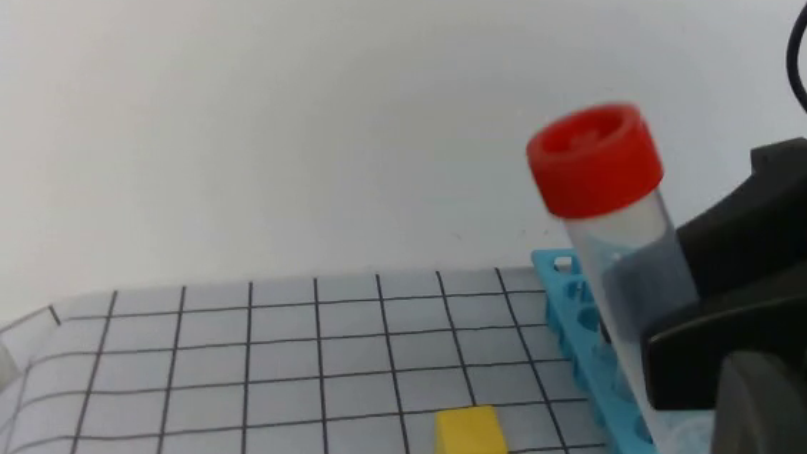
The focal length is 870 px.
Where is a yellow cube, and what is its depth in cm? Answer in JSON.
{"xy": [472, 449], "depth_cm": 51.1}
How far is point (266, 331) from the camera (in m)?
0.658
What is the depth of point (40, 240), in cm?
65.8
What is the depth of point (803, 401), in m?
0.097
